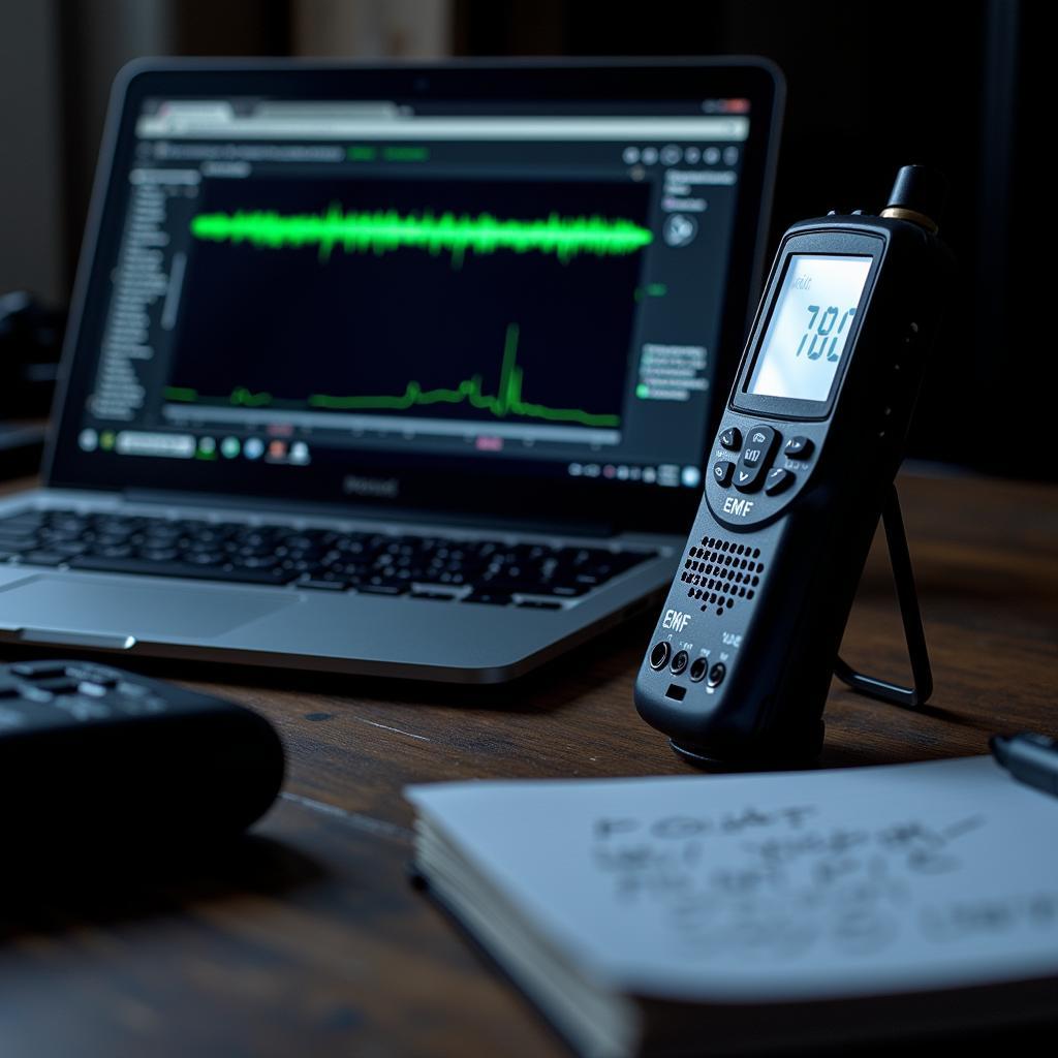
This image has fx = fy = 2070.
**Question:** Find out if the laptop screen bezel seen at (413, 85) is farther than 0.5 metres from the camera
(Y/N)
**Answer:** Y

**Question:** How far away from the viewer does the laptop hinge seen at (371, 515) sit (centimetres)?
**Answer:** 91.6 centimetres

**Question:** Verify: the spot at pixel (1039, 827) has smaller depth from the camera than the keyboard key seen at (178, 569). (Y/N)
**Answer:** Y

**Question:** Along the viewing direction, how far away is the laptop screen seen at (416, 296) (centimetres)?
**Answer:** 93.6 centimetres

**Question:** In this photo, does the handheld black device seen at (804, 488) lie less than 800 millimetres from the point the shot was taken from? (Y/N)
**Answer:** Y

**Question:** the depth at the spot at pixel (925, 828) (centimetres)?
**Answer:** 58.1 centimetres

